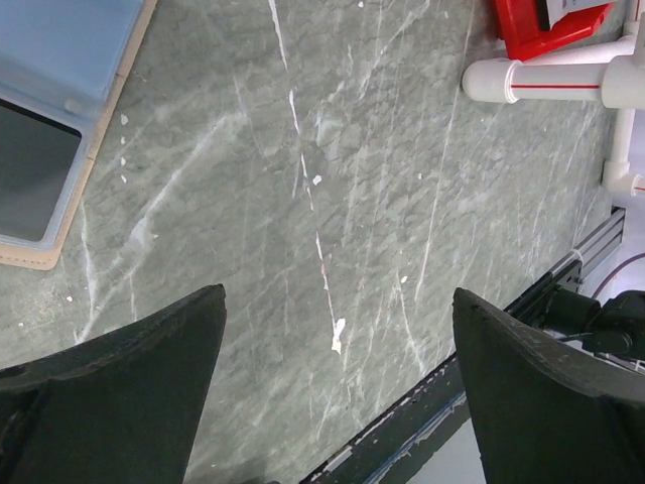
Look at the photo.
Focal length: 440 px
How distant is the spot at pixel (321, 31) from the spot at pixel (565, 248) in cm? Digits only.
52.1
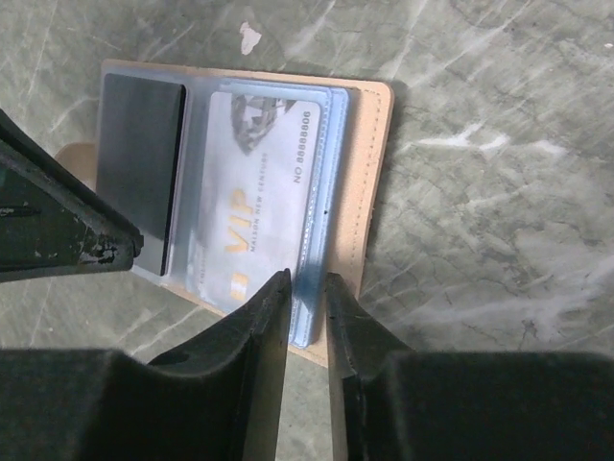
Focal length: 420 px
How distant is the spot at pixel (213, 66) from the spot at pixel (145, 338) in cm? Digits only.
14.2
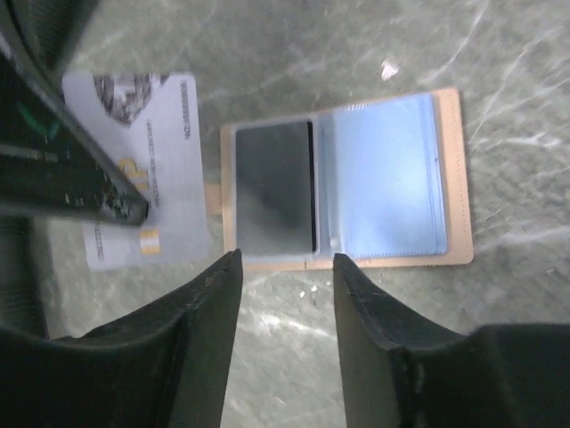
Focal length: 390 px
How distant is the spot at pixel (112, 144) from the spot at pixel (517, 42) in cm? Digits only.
22.9
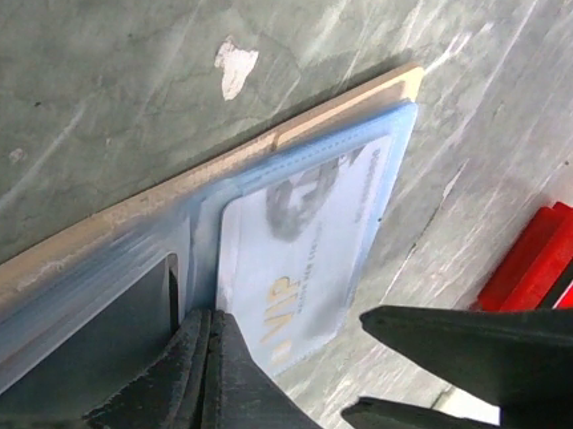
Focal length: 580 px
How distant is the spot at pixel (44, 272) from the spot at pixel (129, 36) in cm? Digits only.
4.3
